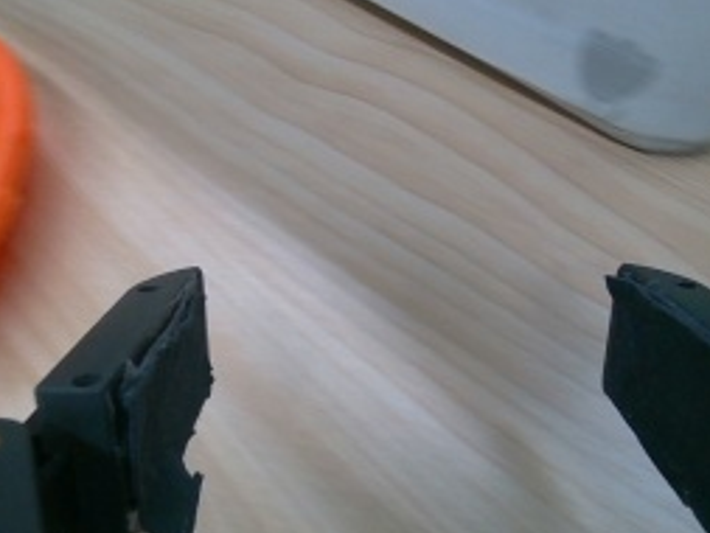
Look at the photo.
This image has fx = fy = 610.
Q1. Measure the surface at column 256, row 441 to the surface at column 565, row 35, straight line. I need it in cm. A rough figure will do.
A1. Just about 12 centimeters.

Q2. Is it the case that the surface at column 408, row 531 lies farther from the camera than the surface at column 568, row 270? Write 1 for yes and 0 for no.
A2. 0

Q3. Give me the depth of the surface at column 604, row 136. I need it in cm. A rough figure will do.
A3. Depth: 17 centimeters.

